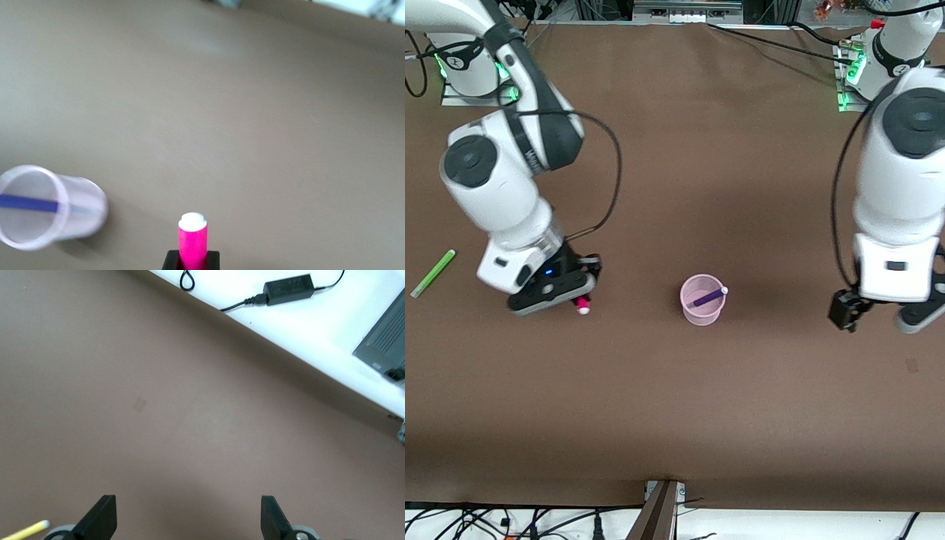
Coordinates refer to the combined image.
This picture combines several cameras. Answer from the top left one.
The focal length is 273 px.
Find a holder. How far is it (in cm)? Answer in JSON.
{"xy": [85, 204], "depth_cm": 33.6}
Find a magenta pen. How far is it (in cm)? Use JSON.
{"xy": [193, 246], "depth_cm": 13.8}
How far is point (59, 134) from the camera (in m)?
0.41
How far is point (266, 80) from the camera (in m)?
0.39
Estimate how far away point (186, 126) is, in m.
0.39
